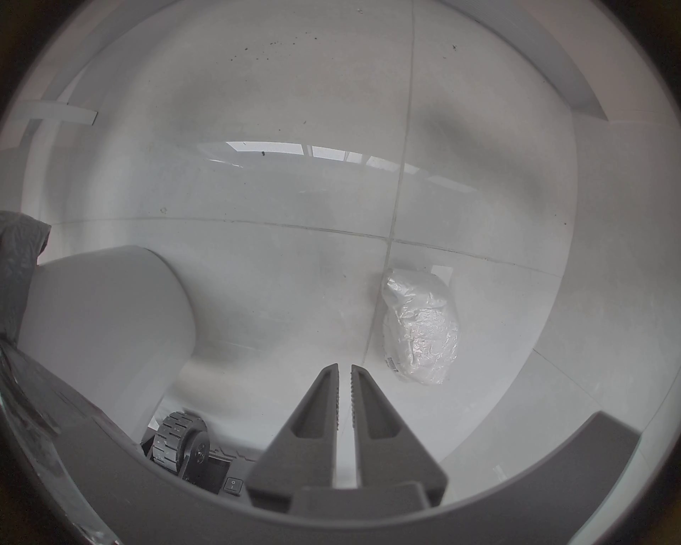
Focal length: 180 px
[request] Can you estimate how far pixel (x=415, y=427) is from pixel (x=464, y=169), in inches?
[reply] roughly 19.4 inches
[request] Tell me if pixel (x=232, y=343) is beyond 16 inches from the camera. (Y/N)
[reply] N
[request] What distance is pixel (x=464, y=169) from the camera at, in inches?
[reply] roughly 7.1 inches
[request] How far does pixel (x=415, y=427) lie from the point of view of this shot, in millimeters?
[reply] roughly 320 millimeters
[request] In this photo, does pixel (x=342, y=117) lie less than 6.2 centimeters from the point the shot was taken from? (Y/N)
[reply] N
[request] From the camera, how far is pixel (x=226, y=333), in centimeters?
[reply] roughly 20.8 centimeters
